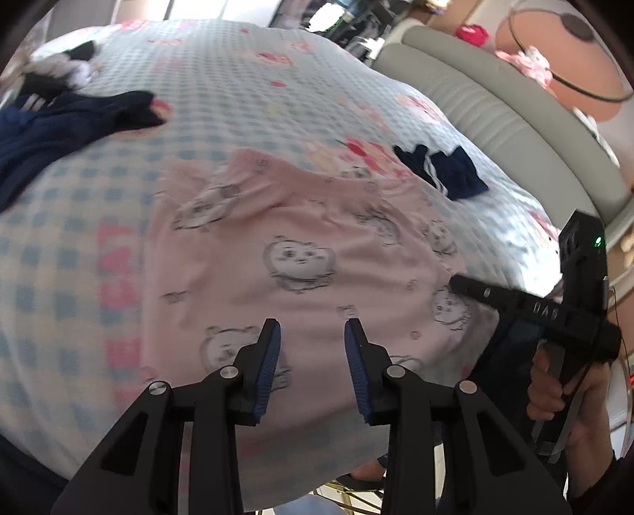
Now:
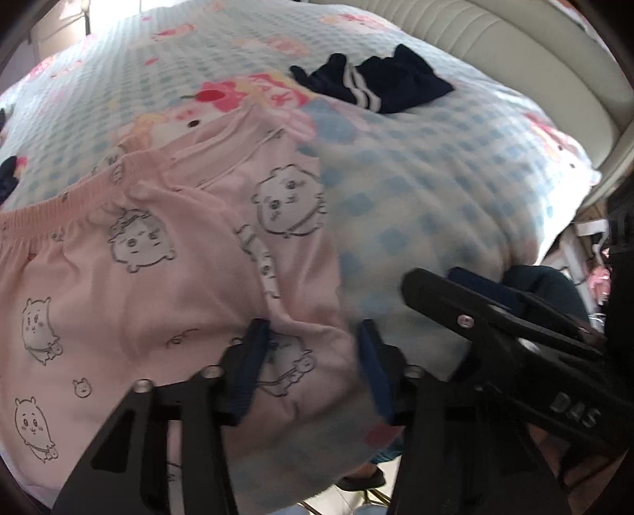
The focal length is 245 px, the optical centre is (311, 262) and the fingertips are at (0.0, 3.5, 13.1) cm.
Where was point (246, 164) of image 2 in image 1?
[417, 213]
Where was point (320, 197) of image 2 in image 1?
[453, 240]
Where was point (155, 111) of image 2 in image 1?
[319, 141]
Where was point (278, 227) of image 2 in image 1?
[437, 248]
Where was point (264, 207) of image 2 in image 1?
[431, 237]
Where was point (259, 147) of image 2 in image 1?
[422, 207]
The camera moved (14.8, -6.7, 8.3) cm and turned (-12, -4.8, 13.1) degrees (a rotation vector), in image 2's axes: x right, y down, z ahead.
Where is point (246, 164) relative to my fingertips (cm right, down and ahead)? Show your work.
In image 1: (417, 213)
Lens distortion: too large to triangulate
Depth ~ 12.9 cm
Right of the camera ~ -3.7 cm
Down from the camera ~ -5.7 cm
Offset = (right, down, depth) - fingertips = (-3.7, -5.7, 12.9) - (0.0, 3.5, 13.1) = (-3.7, -9.2, -0.2) cm
Would the fingertips close on that exact spot? no
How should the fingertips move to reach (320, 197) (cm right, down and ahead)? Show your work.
In image 1: (453, 240)
Lens distortion: too large to triangulate
Depth ~ 12.3 cm
Right of the camera = (x - centre x) * depth / focal length = (320 - 311) * 12.3 / 245 = 0.5 cm
Down from the camera = (y - centre y) * depth / focal length = (197 - 262) * 12.3 / 245 = -3.3 cm
Offset = (right, down, depth) - fingertips = (0.5, -3.3, 12.3) - (0.0, 3.5, 13.1) = (0.5, -6.8, -0.8) cm
Would the fingertips close on that exact spot? no
